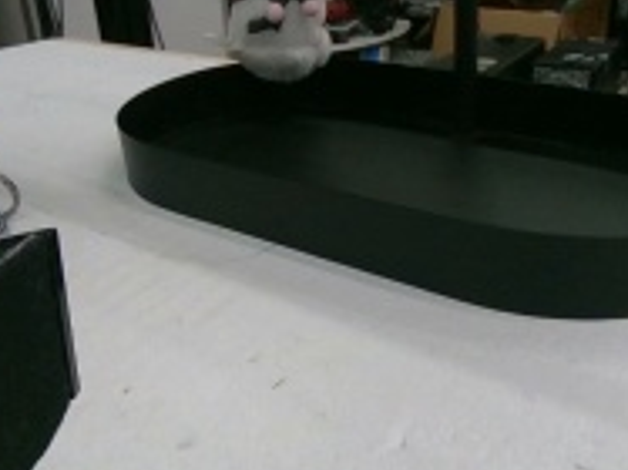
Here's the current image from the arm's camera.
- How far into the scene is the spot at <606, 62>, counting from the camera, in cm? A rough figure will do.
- 168 cm
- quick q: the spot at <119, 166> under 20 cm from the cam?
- no
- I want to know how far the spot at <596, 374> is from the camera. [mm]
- 202 mm
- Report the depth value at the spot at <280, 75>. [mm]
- 388 mm
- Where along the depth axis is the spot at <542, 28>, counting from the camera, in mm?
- 2314 mm
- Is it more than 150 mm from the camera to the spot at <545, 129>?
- yes
